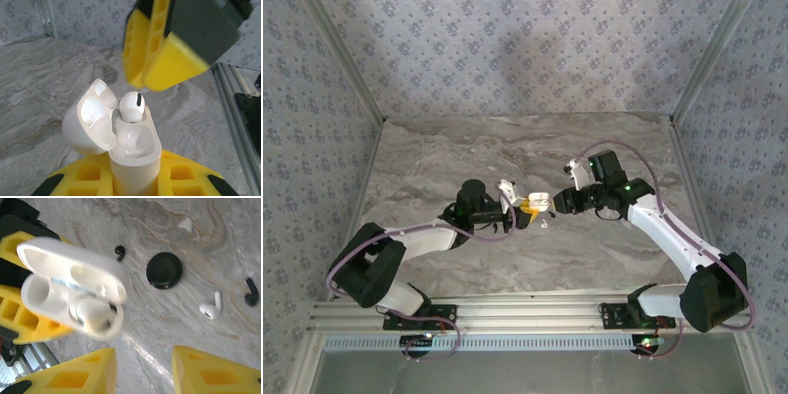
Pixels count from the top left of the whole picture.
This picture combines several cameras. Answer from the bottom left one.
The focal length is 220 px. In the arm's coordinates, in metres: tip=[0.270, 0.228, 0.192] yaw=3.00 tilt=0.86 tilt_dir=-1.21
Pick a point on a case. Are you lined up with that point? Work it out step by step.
Case: pixel (69, 289)
Going straight down, the gripper lands at: (221, 341)
Offset right in the picture ≈ -0.037 m
Offset up in the picture ≈ 0.032 m
Picture right, in the arm's axes = (cos(yaw), sin(yaw)) = (cos(3.00), sin(3.00)) = (-0.990, 0.141)
Picture up, in the arm's axes = (-sin(yaw), cos(yaw)) = (-0.141, -0.990)
Move = offset right * picture right + offset up * picture up = -0.037 * (-0.990, 0.141) + 0.032 * (-0.141, -0.990) = (0.032, -0.037) m
Goal = tip + move = (0.270, 0.228) + (0.032, -0.037) = (0.302, 0.191) m
Length of the move = sqrt(0.032^2 + (-0.037)^2) = 0.049 m
Lined up (within 0.02 m)? 0.049 >= 0.02, so no
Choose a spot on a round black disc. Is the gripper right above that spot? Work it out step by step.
Round black disc: pixel (164, 270)
Going straight down, the gripper lands at: (221, 341)
Offset right in the picture ≈ -0.057 m
Offset up in the picture ≈ 0.088 m
Picture right, in the arm's axes = (cos(yaw), sin(yaw)) = (cos(3.00), sin(3.00)) = (-0.990, 0.141)
Picture up, in the arm's axes = (-sin(yaw), cos(yaw)) = (-0.141, -0.990)
Move = offset right * picture right + offset up * picture up = -0.057 * (-0.990, 0.141) + 0.088 * (-0.141, -0.990) = (0.044, -0.095) m
Goal = tip + move = (0.270, 0.228) + (0.044, -0.095) = (0.314, 0.133) m
Length of the move = sqrt(0.044^2 + (-0.095)^2) = 0.105 m
Lined up (within 0.02 m)? 0.105 >= 0.02, so no
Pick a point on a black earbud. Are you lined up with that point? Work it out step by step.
Black earbud: pixel (250, 292)
Going straight down, the gripper lands at: (221, 341)
Offset right in the picture ≈ 0.037 m
Offset up in the picture ≈ 0.053 m
Picture right, in the arm's axes = (cos(yaw), sin(yaw)) = (cos(3.00), sin(3.00)) = (-0.990, 0.141)
Picture up, in the arm's axes = (-sin(yaw), cos(yaw)) = (-0.141, -0.990)
Move = offset right * picture right + offset up * picture up = 0.037 * (-0.990, 0.141) + 0.053 * (-0.141, -0.990) = (-0.044, -0.047) m
Goal = tip + move = (0.270, 0.228) + (-0.044, -0.047) = (0.226, 0.181) m
Length of the move = sqrt((-0.044)^2 + (-0.047)^2) = 0.064 m
Lined up (within 0.02 m)? 0.064 >= 0.02, so no
